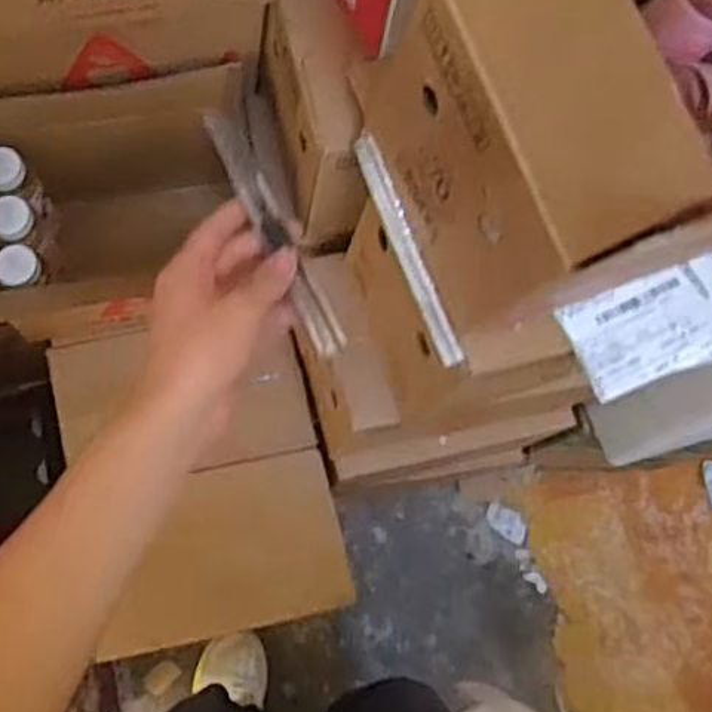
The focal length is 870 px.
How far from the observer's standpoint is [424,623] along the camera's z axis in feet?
4.710

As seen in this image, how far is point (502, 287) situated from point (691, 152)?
15.0 cm

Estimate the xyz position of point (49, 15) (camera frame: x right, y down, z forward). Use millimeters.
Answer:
(-226, -252, 601)

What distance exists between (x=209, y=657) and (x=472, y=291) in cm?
97.2

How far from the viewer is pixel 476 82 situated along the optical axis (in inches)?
17.71

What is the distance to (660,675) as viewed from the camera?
1.470 meters

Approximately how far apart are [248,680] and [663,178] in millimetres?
1146

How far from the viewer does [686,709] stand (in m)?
1.454

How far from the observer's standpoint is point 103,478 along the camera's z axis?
1.354ft

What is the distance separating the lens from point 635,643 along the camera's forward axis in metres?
1.484

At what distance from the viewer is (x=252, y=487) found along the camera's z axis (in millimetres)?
983

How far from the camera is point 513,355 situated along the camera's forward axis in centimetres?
60.6

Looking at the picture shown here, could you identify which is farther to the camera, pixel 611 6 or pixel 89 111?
pixel 89 111

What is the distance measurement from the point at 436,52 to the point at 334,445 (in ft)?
1.738

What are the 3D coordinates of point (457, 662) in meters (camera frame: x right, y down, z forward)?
(0.150, 0.470, 1.432)

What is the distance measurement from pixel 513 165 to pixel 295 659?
43.20 inches

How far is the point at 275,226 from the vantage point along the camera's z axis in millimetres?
529

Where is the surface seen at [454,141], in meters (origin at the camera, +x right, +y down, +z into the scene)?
(0.055, -0.123, 0.494)

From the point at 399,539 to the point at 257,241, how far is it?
989 millimetres
